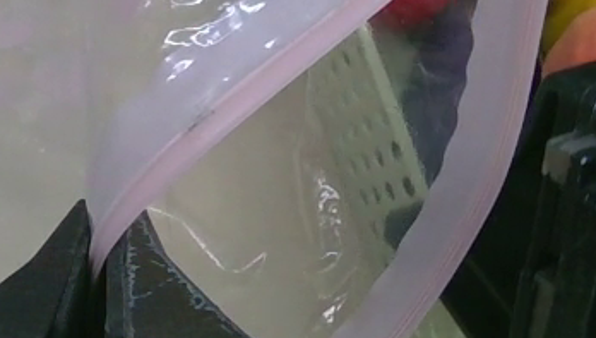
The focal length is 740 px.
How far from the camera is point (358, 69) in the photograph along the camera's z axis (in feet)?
1.094

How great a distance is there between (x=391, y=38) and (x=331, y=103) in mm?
49

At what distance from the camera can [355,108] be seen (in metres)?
0.343

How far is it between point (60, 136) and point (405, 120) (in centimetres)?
15.5

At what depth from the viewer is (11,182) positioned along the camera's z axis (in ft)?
1.066

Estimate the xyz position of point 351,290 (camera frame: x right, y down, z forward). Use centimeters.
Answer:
(2.3, 5.6, 36.8)

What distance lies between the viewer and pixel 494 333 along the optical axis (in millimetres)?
253

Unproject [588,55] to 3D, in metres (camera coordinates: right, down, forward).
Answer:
(0.108, -0.044, 0.302)

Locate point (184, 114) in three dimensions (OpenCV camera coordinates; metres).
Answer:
(-0.018, -0.009, 0.117)

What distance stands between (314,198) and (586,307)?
183 millimetres

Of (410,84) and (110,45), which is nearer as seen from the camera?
(110,45)

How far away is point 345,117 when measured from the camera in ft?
1.156

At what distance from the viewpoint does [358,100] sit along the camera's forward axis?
340 mm

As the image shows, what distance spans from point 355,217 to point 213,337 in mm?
287

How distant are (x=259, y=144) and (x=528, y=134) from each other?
0.561ft

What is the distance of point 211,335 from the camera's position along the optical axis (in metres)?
0.083

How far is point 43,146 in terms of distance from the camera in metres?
0.330

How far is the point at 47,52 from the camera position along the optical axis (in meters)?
0.337
